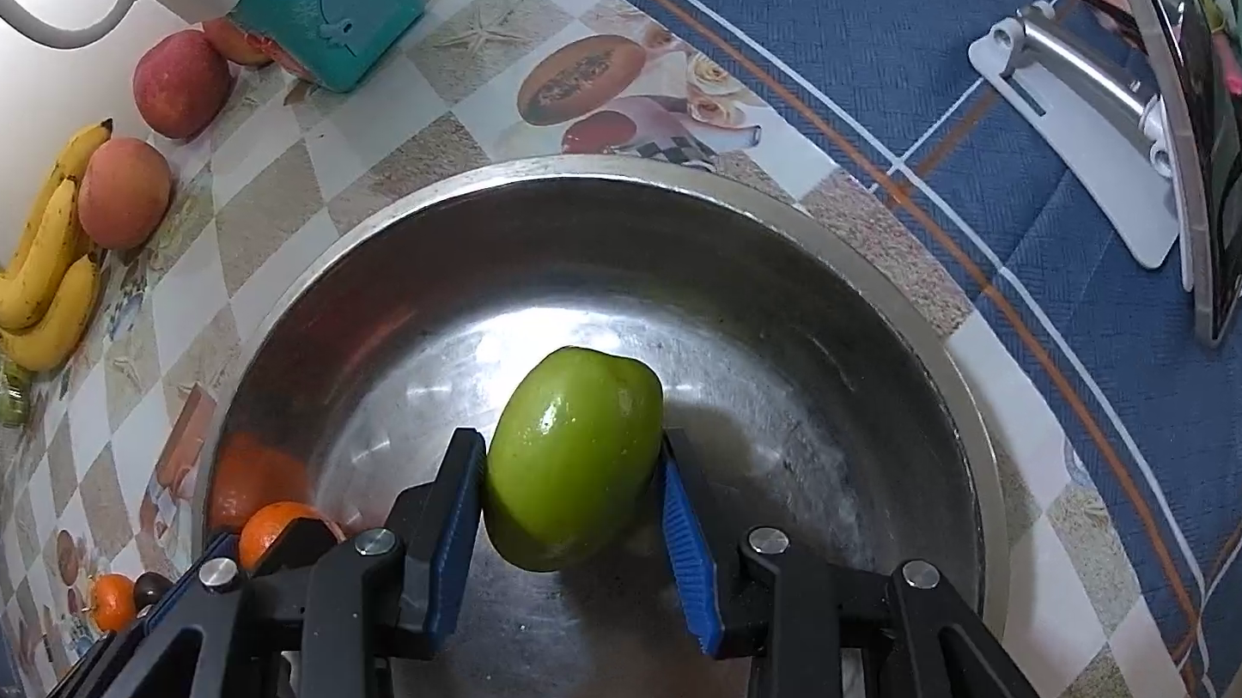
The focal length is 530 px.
[request] Set the gripper width for the green fruit at [577, 436]: how wide is it (mm)?
[reply] About 34 millimeters across.
[request] So how far away from us is the green fruit at [577, 436] in this picture (mm)?
[reply] I'd say 99 millimeters.
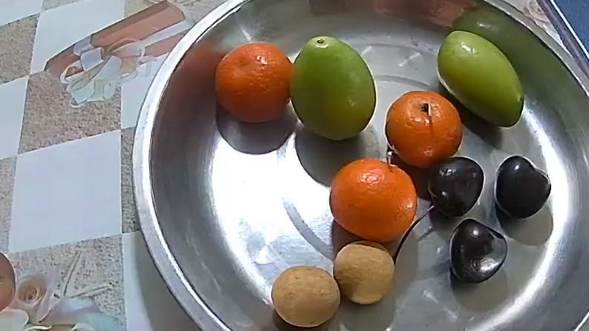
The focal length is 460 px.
[request] Set the gripper width for the orange at [374, 201]: how wide is it (mm)?
[reply] About 35 millimeters across.
[request] So how far away from us is the metal plate in this picture (mm)?
[reply] I'd say 209 millimeters.
